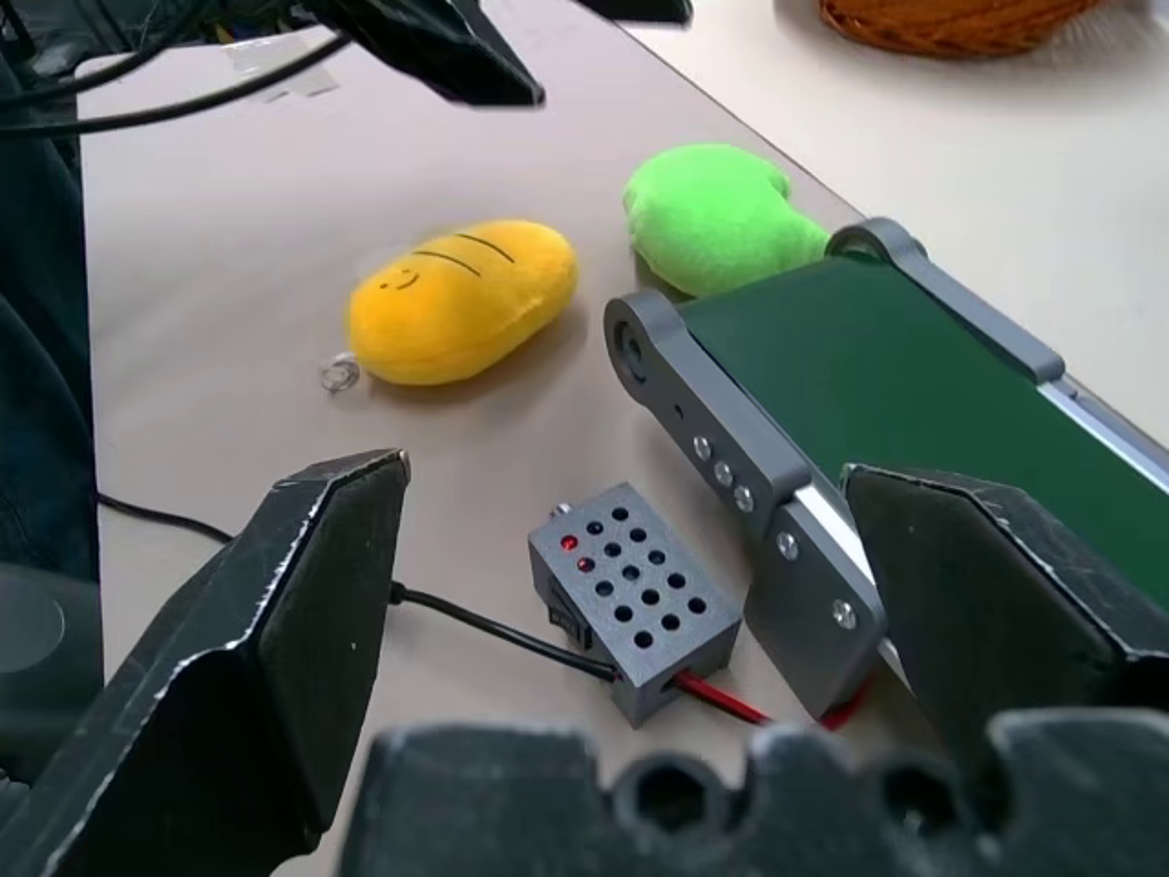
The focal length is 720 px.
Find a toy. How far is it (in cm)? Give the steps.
Location: (448, 309)
Opposite edges: (361, 364), (562, 237)
Apparent size = √((562 − 361)² + (364 − 237)²) = 238 px
Actual size ≈ 10.6 cm
Distance = focal length × actual size / apparent size = 720 × 10.6 / 238 = 32.1 cm
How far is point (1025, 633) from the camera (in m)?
0.066
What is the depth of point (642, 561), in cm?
22.4
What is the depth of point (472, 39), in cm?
19.0
